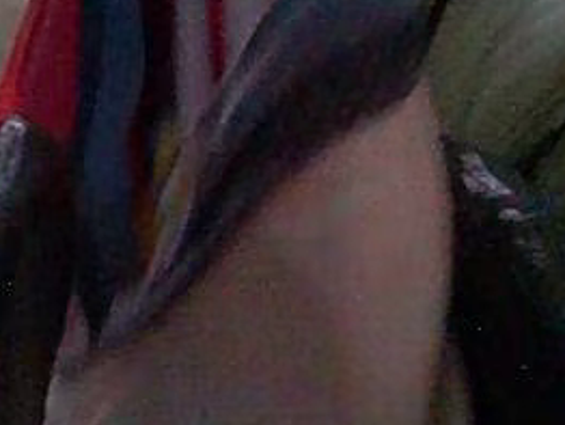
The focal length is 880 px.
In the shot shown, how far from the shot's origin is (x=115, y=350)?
83mm

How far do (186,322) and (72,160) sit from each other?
0.084ft

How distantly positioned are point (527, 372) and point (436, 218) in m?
0.013

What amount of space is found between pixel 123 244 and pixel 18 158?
0.045 ft

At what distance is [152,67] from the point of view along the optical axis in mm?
92

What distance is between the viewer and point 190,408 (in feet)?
0.248

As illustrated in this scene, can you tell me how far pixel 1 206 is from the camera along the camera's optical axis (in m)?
0.073

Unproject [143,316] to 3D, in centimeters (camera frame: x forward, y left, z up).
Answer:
(8.1, 1.3, -1.0)

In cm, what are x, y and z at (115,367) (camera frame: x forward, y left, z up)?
(8.3, 1.6, -1.5)

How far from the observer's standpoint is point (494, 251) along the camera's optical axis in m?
0.070

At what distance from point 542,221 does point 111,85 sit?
4.7 cm

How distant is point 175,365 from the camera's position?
0.077 m

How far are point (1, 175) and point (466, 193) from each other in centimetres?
4.1

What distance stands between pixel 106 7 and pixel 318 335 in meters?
0.048

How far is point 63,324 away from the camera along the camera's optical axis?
0.274ft

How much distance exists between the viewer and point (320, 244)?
0.070 meters

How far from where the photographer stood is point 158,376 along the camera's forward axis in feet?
0.257

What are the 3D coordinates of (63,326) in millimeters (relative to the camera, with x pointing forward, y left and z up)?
(84, 21, -11)
